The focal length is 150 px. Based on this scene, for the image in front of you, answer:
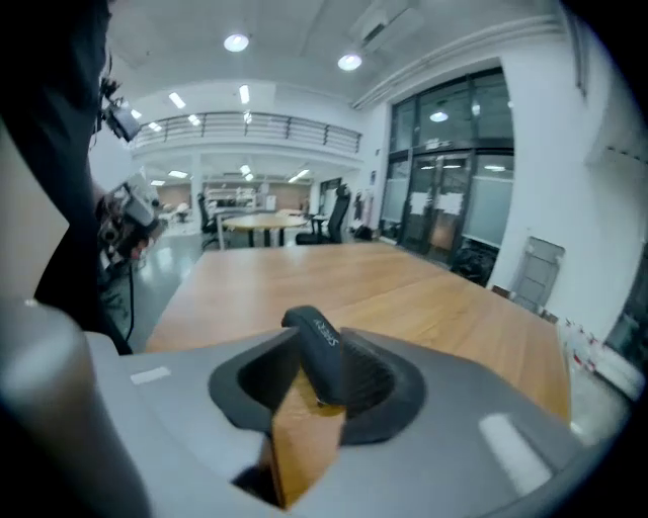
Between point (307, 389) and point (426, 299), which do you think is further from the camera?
point (426, 299)

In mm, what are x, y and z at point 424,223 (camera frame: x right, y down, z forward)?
(2358, -727, 3083)

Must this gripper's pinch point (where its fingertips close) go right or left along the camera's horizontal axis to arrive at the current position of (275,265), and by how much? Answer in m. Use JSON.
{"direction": "left", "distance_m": 0.148}

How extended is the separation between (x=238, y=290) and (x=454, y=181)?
375.8 cm

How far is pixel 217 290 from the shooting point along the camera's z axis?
1.082ft

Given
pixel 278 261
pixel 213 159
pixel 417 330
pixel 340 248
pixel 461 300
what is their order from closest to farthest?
1. pixel 417 330
2. pixel 461 300
3. pixel 278 261
4. pixel 340 248
5. pixel 213 159

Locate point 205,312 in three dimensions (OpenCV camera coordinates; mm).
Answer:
(-235, 116, 253)

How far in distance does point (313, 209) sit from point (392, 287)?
17.391 feet

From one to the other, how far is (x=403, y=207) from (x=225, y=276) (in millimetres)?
4139

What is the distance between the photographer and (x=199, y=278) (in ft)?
1.214

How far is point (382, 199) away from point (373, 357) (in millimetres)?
4655

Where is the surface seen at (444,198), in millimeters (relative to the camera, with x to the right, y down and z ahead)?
(2536, -1154, 2546)

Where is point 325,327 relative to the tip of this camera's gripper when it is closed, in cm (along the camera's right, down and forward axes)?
(1.2, 4.1, 8.1)

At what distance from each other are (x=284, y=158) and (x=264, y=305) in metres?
4.703

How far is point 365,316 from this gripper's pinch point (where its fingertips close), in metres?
0.215

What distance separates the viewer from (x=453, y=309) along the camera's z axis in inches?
11.70

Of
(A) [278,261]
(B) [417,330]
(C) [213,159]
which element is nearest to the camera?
(B) [417,330]

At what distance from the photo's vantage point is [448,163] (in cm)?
231.4

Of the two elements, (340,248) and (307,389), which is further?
(340,248)

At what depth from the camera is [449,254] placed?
101.55 inches

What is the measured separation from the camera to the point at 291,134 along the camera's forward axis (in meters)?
3.524

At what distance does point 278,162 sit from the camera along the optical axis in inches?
160.67

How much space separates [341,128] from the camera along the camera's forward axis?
3.818m

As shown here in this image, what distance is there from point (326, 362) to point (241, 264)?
1.481ft

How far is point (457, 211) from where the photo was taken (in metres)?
2.351

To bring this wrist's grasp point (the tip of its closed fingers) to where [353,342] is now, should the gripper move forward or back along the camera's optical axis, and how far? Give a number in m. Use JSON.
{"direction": "back", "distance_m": 0.026}

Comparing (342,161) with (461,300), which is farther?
(342,161)
